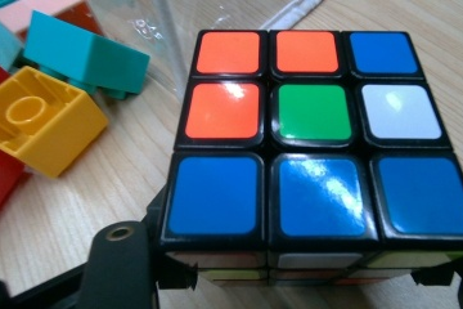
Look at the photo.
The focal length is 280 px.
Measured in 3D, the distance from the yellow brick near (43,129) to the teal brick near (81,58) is 1in.
